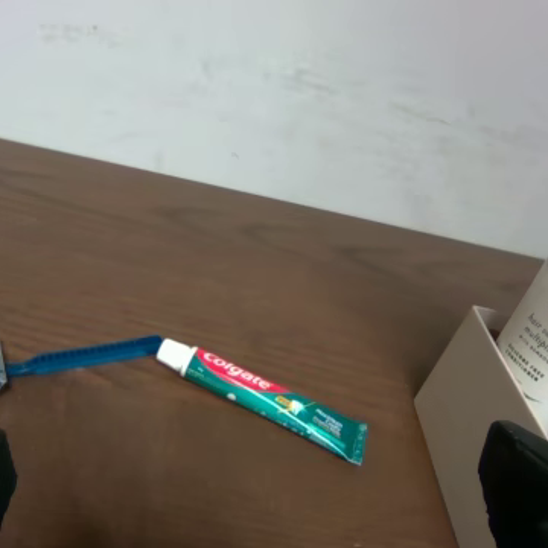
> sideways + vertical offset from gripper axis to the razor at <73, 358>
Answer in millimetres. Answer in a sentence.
The sideways and vertical offset from the gripper's axis to the razor at <73, 358> is 105 mm to the left and 116 mm down.
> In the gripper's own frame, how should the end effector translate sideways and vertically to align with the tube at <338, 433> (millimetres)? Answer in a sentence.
To center the tube at <338, 433> on the tool axis, the gripper moves 65 mm to the right and 155 mm down.
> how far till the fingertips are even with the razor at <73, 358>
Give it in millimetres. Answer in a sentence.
The along-axis distance from the fingertips to the razor at <73, 358> works out to 192 mm.
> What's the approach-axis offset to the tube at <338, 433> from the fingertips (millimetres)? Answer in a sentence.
Depth-wise, along the approach, the tube at <338, 433> lies in front of the fingers by 166 mm.
